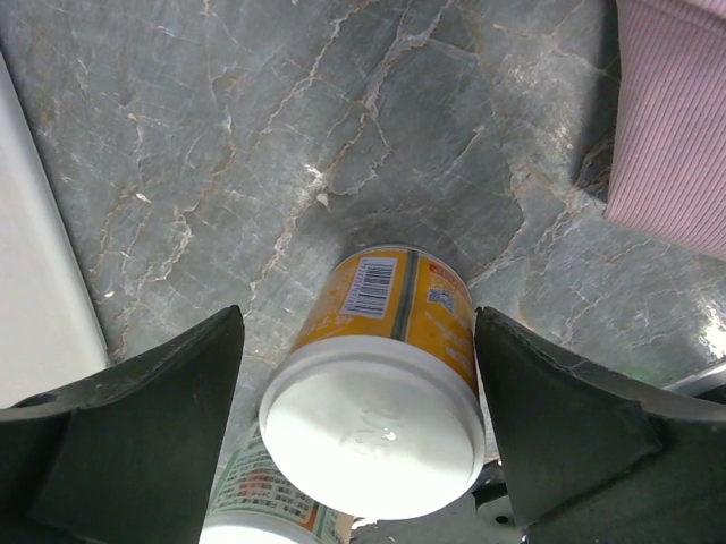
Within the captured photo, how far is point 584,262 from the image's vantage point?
165mm

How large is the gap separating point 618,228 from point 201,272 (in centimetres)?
17.1

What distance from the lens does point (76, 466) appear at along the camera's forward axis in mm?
63

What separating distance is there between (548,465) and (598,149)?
0.11 metres

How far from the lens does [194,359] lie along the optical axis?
107mm

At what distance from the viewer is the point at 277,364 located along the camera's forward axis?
8.53 inches

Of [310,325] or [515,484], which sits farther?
[310,325]

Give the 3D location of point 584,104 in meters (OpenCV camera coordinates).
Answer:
(0.072, -0.054, 0.142)

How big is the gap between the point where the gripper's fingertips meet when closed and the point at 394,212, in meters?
0.05

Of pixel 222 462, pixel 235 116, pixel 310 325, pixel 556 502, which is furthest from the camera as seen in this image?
pixel 222 462

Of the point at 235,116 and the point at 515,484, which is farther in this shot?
the point at 235,116

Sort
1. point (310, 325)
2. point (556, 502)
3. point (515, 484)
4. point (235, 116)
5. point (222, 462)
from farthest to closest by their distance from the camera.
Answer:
point (222, 462)
point (235, 116)
point (310, 325)
point (515, 484)
point (556, 502)

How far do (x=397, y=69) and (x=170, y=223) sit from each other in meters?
0.11

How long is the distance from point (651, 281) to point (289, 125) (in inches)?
5.77

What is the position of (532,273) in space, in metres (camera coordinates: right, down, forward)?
(0.066, 0.000, 0.171)

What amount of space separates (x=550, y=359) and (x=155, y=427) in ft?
0.28

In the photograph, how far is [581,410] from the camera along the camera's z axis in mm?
80

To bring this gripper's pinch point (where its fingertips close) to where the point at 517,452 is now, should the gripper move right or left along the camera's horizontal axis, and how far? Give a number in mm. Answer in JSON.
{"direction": "right", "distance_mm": 41}

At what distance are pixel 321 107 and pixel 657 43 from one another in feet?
0.33

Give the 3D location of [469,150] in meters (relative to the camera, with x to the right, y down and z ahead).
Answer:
(0.037, -0.043, 0.155)

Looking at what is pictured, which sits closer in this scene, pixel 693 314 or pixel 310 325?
pixel 310 325

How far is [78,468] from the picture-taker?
64 millimetres

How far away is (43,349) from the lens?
7.47 inches

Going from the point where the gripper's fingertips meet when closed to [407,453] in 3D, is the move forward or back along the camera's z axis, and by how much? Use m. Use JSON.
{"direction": "back", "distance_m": 0.027}

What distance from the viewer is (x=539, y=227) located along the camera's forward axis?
0.16 meters

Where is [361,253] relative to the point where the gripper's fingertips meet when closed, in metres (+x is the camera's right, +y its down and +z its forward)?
(0.001, -0.025, 0.027)

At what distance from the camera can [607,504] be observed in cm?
7.3
